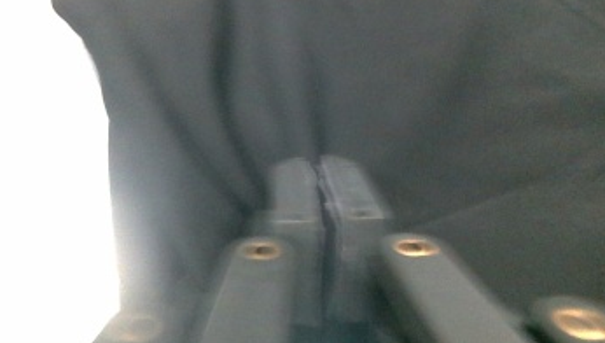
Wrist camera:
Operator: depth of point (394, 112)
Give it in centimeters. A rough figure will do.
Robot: 17 centimeters
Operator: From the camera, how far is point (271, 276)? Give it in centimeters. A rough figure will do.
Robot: 6 centimeters
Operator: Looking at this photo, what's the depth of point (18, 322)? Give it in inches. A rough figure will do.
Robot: 5 inches
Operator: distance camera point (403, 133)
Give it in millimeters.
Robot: 167 millimeters
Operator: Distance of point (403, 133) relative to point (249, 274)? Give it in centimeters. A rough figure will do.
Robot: 12 centimeters
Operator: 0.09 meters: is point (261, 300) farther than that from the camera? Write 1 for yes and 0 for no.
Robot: 0
